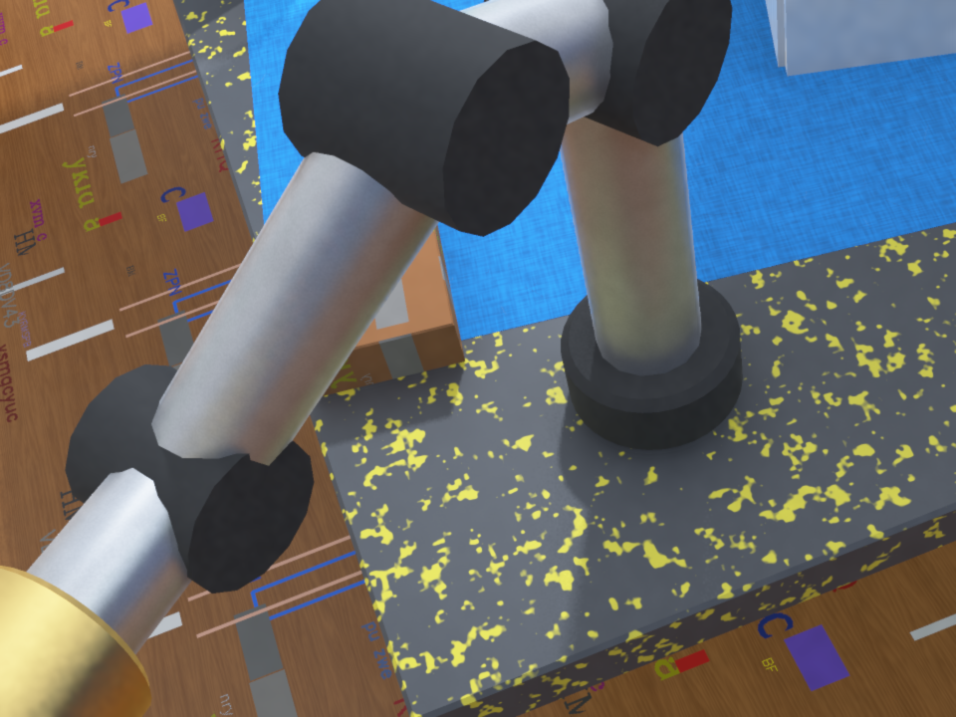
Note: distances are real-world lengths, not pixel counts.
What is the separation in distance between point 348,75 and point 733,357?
25.3 centimetres

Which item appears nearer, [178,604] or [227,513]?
[227,513]

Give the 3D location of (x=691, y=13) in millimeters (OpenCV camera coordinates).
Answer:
(67, -108, 460)

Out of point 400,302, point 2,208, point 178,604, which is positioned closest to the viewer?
point 400,302

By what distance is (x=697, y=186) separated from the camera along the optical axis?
0.70 m

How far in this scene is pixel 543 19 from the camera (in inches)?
17.14

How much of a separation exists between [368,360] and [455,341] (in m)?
0.04

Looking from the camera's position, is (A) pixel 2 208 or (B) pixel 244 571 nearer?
(B) pixel 244 571

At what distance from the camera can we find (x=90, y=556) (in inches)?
17.93

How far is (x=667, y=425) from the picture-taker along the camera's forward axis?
599 millimetres

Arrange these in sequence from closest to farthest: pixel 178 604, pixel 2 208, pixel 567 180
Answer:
1. pixel 567 180
2. pixel 178 604
3. pixel 2 208

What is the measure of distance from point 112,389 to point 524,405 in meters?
0.21

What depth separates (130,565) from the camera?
45.9cm

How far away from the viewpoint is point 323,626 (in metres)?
1.29

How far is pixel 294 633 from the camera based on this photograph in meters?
1.29

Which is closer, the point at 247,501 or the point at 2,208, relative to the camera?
the point at 247,501

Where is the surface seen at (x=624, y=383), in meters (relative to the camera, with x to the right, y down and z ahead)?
(0.060, 0.010, 0.597)

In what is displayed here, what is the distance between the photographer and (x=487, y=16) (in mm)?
427

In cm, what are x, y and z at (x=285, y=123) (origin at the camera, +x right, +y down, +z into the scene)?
(-5.5, -6.8, 42.4)

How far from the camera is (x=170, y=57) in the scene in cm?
181.5

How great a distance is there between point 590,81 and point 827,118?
0.30 meters

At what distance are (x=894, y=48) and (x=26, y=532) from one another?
0.99 meters
